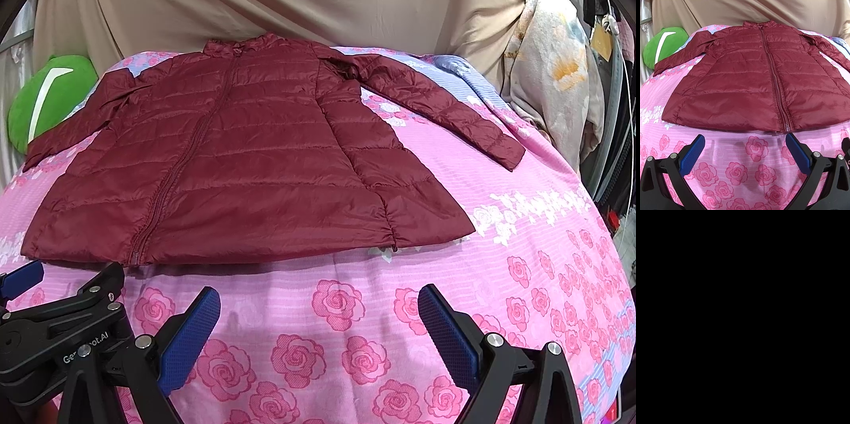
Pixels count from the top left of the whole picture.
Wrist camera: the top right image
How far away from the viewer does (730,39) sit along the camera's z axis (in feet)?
1.215

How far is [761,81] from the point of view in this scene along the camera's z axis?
0.590ft

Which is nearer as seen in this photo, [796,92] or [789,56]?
[796,92]

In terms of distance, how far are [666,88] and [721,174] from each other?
1.032 ft

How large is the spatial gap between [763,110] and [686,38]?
0.651 m

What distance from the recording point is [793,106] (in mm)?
135

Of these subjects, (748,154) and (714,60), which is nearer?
(748,154)

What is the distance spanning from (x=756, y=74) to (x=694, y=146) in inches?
6.81

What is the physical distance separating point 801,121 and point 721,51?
33.9 centimetres

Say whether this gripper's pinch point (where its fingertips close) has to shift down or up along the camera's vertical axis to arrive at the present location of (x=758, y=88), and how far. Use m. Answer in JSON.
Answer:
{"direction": "up", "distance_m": 0.064}

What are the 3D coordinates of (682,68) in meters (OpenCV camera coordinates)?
(-0.249, -0.144, 0.317)

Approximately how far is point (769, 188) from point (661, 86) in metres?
0.426

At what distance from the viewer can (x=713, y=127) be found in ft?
0.428

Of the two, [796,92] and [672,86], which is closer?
[796,92]

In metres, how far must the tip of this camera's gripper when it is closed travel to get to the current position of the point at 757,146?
0.031

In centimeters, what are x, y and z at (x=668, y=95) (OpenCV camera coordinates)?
(-22.5, -2.9, 22.5)

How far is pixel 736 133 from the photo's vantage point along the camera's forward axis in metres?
0.146

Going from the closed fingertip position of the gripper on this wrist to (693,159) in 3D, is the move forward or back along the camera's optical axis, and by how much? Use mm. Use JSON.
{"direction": "back", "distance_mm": 56}

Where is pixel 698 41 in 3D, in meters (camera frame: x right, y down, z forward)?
(-0.213, -0.295, 0.353)

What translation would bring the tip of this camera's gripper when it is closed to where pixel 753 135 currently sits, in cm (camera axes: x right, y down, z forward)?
(1.4, 0.9, 1.1)

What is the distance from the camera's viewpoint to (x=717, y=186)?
3.91 inches

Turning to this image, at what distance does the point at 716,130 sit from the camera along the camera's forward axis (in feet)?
0.498

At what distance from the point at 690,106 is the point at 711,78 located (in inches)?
3.33

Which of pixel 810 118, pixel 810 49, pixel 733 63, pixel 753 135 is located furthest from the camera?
pixel 810 49

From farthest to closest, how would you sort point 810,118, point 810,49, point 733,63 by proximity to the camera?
1. point 810,49
2. point 733,63
3. point 810,118

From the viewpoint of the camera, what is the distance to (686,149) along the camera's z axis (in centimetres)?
7.2

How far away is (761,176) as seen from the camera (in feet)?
0.342
